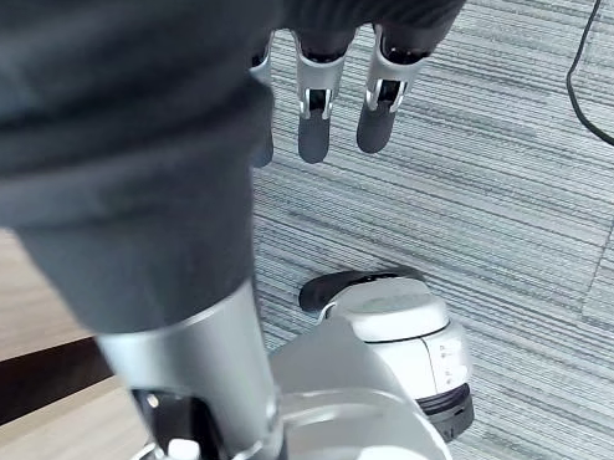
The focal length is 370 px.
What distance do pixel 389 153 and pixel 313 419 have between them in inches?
20.67

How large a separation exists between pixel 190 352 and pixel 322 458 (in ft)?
0.26

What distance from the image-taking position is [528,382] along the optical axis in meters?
0.56

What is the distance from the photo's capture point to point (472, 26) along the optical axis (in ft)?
1.99

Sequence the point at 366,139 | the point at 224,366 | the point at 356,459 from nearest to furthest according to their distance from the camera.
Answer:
the point at 224,366 < the point at 356,459 < the point at 366,139

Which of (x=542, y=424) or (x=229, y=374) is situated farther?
(x=542, y=424)

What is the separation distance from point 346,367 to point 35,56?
19.9 cm

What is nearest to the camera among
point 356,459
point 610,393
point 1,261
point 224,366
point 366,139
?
point 224,366

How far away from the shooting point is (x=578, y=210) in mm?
573

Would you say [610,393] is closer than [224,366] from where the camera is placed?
No

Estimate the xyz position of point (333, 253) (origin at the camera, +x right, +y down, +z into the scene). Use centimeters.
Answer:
(4.2, 3.7, 60.8)

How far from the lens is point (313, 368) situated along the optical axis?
0.668ft

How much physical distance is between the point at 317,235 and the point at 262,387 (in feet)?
1.77

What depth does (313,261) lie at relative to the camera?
0.61 m

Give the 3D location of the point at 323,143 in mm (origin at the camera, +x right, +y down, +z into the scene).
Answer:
(8, -45, 198)

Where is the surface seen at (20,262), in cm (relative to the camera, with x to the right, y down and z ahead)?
(-24.0, 2.8, 29.6)

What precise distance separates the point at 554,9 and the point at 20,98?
29.52 inches

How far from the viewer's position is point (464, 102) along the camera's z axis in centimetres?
60.1

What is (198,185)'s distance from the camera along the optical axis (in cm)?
5.2

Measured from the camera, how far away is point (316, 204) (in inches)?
24.30

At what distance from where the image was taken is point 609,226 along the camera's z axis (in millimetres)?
567

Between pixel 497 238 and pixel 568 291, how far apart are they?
118 mm
